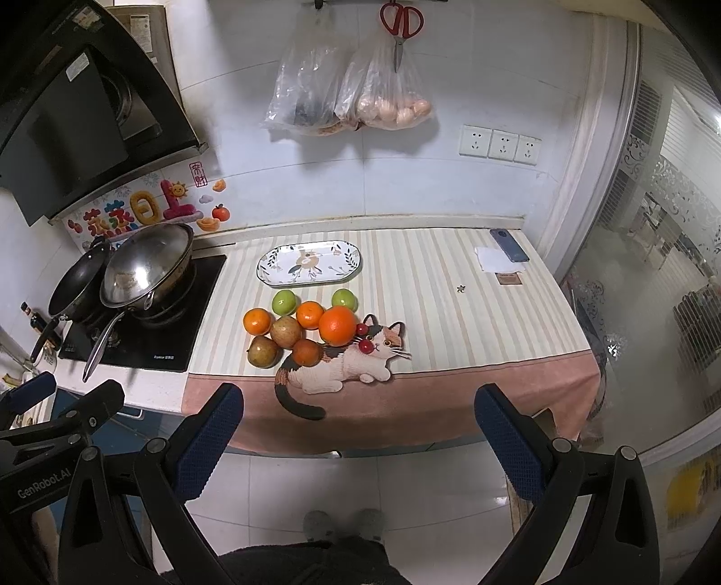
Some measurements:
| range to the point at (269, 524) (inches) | 36 |
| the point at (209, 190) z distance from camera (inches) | 27 |
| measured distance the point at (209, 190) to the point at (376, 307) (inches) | 24 |
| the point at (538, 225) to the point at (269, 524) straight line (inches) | 64 |
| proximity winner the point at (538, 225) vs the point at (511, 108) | point at (511, 108) |
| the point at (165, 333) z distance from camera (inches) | 24 |
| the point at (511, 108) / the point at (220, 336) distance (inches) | 38 |
